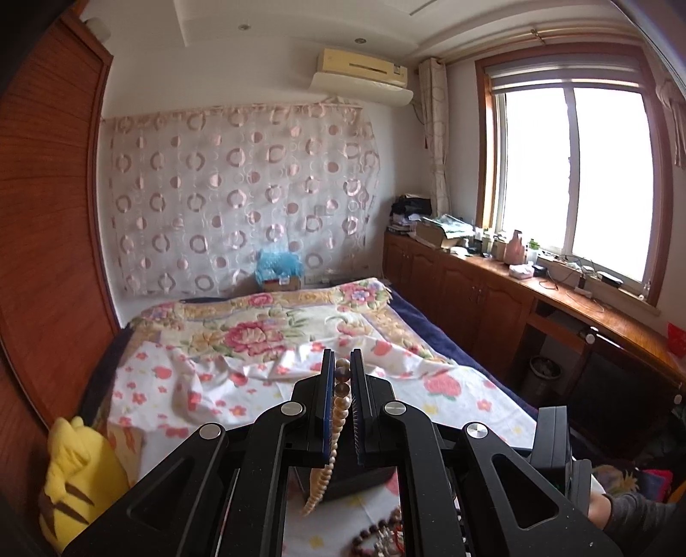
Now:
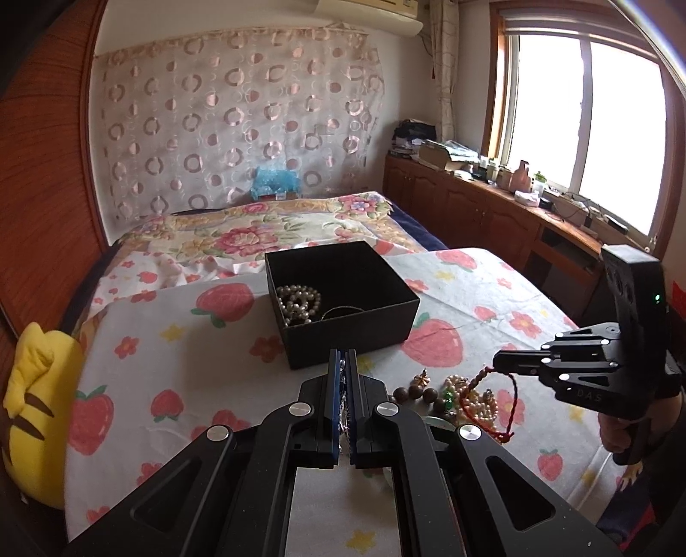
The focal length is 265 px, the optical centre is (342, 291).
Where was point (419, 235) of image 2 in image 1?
[417, 324]
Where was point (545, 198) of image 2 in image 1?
[539, 265]
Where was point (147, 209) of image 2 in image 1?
[155, 285]
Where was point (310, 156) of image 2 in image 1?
[311, 238]
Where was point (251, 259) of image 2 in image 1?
[259, 361]
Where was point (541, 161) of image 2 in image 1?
[534, 228]
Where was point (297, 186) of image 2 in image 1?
[300, 269]
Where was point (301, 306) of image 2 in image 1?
hidden
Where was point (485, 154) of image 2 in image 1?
[480, 225]
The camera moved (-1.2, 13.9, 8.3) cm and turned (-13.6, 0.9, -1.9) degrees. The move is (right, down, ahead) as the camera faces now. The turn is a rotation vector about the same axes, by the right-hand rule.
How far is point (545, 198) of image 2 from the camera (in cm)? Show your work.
Match in image 1: (539, 265)
Lens distortion: too large to triangulate
Estimated depth ≈ 121.8 cm
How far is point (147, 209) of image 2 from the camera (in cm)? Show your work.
Match in image 1: (155, 285)
Lens distortion: too large to triangulate
Estimated depth ≈ 158.2 cm
